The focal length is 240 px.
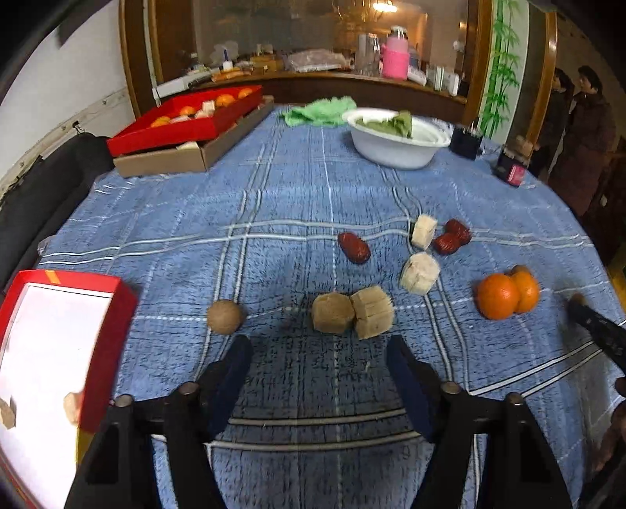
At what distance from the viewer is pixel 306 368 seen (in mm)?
132

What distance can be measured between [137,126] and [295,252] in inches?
18.20

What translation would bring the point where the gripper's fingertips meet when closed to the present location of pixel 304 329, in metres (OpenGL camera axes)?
(-0.006, 0.002, -0.017)

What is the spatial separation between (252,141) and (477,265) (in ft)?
1.196

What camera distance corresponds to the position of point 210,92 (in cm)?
37.7

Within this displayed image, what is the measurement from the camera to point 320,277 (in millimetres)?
172

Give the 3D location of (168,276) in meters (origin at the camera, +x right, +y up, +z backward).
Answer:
(-0.121, 0.001, -0.173)

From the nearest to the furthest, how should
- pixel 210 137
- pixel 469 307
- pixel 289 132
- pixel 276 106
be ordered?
pixel 469 307 < pixel 210 137 < pixel 289 132 < pixel 276 106

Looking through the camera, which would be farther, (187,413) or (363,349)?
(363,349)

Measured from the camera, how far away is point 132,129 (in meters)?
0.302

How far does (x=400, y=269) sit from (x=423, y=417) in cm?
12.6

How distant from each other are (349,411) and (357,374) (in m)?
0.023

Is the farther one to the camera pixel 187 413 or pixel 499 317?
pixel 499 317

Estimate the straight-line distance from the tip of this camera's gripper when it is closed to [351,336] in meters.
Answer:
0.028

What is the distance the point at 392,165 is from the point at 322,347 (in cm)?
24.8

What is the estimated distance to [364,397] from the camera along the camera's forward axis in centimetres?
12.1

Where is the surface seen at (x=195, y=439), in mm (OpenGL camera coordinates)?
(-34, -46, -51)

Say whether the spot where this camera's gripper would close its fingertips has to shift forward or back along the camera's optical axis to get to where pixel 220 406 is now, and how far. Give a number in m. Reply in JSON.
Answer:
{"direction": "back", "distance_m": 0.058}

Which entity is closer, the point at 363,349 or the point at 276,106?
the point at 363,349

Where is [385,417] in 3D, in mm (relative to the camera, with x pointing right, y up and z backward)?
(39, -78, -113)

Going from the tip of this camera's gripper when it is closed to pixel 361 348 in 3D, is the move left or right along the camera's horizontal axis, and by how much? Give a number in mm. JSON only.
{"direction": "right", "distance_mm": 29}

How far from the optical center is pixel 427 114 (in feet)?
1.831

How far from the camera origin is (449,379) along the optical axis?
123mm

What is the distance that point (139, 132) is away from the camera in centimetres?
25.4

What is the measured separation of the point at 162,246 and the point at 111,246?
85 millimetres

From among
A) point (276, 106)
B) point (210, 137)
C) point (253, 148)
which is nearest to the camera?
point (210, 137)

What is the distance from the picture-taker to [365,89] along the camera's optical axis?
0.541 metres
